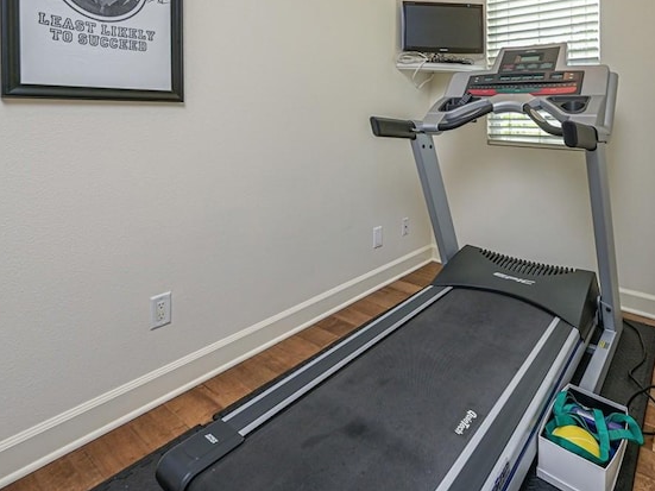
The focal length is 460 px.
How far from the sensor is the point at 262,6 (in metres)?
1.87

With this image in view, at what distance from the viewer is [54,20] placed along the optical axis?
51.2 inches

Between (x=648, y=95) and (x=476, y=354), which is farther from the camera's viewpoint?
(x=648, y=95)

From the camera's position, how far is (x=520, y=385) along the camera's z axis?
4.73ft

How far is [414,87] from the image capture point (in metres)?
2.87

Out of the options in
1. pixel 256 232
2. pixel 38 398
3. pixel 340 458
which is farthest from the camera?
pixel 256 232

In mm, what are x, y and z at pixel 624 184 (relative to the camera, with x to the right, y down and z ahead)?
(1522, -311, 2404)

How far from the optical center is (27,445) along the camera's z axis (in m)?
1.40

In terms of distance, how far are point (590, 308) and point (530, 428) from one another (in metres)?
0.84

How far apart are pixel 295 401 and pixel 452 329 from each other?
2.25 feet

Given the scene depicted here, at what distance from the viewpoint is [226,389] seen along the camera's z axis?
6.07 feet

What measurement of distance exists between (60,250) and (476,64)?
2397mm

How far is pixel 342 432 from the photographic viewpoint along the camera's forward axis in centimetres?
124

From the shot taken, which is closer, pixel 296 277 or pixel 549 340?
pixel 549 340

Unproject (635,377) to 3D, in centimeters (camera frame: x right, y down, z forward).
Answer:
(123, 53, 188)

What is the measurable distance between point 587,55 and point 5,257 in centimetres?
271

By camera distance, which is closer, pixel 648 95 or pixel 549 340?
pixel 549 340

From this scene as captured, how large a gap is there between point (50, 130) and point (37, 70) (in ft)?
0.53

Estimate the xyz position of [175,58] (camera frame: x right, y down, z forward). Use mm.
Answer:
(-525, -643, 1591)

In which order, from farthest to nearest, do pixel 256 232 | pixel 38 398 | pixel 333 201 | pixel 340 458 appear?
pixel 333 201 → pixel 256 232 → pixel 38 398 → pixel 340 458

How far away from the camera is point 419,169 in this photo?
2.16m

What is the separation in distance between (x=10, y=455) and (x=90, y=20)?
1.32 meters

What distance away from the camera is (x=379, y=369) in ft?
5.03
